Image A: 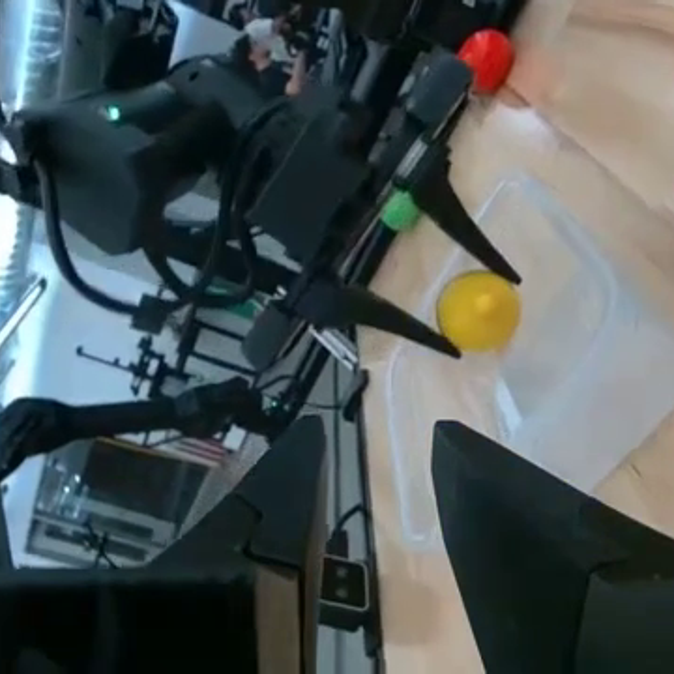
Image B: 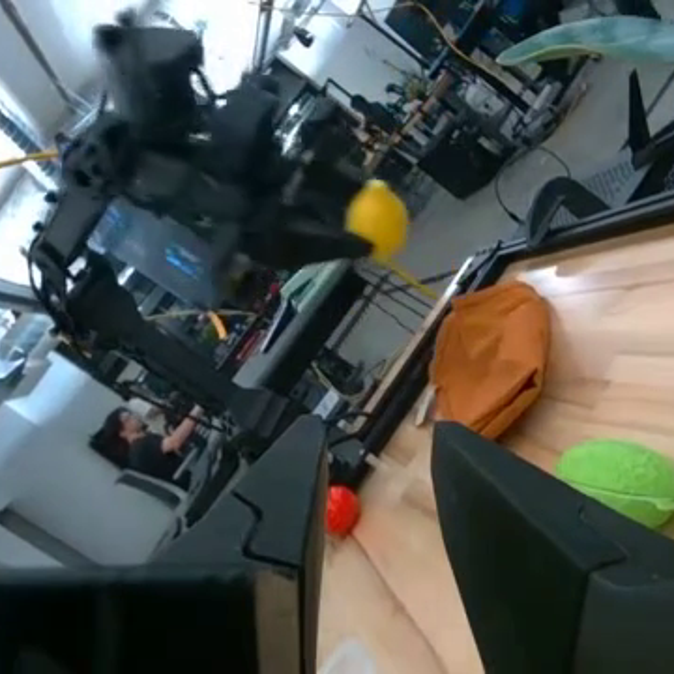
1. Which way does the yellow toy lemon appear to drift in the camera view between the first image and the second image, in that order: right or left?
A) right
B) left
B
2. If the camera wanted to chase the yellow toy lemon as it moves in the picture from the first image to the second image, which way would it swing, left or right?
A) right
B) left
B
